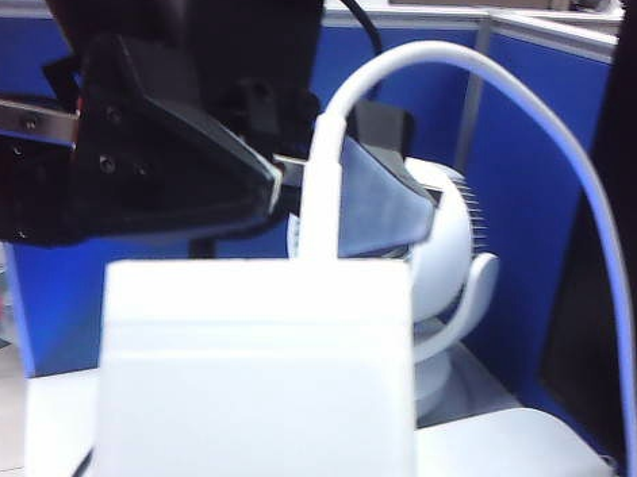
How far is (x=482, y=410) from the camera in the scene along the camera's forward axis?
759 millimetres

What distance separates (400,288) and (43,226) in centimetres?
24.8

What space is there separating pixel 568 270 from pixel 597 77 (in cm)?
22.0

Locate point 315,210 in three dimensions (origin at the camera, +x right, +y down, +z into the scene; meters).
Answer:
(0.000, -0.005, 0.112)

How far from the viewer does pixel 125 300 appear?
0.09 m

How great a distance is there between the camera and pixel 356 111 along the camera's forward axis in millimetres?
227

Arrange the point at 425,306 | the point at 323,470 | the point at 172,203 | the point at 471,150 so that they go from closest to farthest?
the point at 323,470, the point at 172,203, the point at 425,306, the point at 471,150

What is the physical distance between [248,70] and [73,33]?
8.3 cm

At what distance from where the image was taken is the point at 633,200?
1.346 ft

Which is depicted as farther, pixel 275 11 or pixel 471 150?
pixel 471 150

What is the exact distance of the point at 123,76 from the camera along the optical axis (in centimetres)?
18.8

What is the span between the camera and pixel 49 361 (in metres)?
0.74

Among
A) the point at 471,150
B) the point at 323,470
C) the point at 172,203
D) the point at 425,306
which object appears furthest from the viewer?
the point at 471,150

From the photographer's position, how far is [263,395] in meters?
0.09

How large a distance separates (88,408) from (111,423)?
68.9cm

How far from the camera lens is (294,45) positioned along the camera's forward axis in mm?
235

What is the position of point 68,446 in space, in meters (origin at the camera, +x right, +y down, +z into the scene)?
(-0.267, 0.222, 0.655)

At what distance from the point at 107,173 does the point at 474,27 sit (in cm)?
63.4

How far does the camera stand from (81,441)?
664mm

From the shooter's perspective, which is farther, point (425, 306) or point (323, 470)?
point (425, 306)

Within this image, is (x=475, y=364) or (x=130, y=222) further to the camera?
(x=475, y=364)

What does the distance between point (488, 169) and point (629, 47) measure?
0.37 metres

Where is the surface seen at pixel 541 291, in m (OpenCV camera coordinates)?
(0.256, 0.061, 0.703)
